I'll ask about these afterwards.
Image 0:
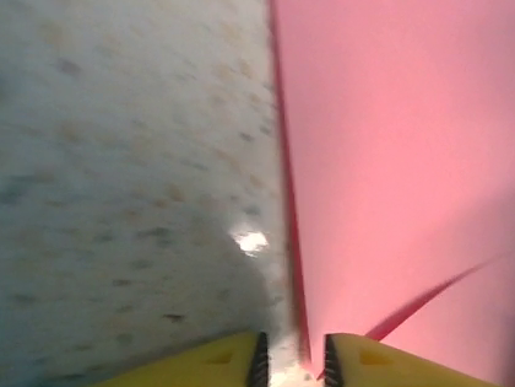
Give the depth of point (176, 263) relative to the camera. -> The range from the camera to point (176, 263) is 8.1 centimetres.
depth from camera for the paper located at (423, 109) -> The estimated depth of the paper located at (423, 109) from the camera is 10.7 centimetres.
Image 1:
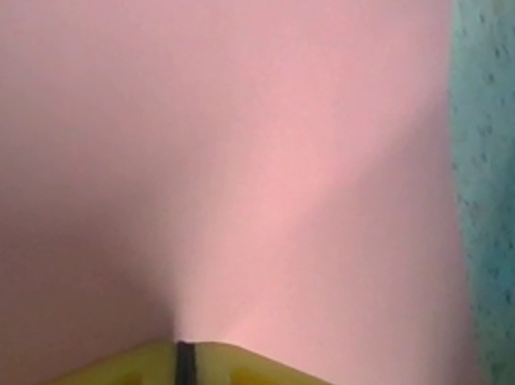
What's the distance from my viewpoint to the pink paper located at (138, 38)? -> The depth of the pink paper located at (138, 38) is 8.4 centimetres.
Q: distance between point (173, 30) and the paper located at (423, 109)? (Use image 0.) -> The estimated distance from the paper located at (423, 109) to point (173, 30) is 6.2 centimetres.
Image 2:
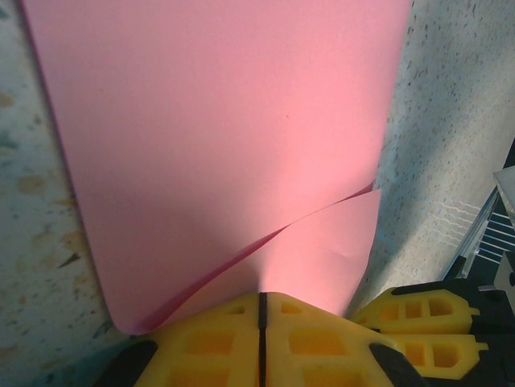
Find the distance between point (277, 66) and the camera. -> Measured from the camera, point (277, 66) is 6.8 centimetres away.
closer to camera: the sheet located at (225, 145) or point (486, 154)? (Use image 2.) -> The nearer to the camera, of the sheet located at (225, 145) and point (486, 154), is the sheet located at (225, 145).
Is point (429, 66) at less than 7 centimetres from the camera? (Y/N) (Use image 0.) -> N.
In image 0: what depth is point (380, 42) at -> The estimated depth of point (380, 42) from the camera is 9.4 centimetres.
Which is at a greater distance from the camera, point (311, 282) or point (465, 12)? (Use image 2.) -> Between point (311, 282) and point (465, 12), the object deeper in the scene is point (465, 12).
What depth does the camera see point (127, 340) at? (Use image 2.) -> The camera is separated from point (127, 340) by 6.3 centimetres.
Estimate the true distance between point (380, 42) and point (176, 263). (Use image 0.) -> The actual distance between point (380, 42) and point (176, 263) is close to 5.8 centimetres.
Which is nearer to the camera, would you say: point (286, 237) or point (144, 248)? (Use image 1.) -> Of point (286, 237) and point (144, 248), nearest the camera position is point (144, 248).
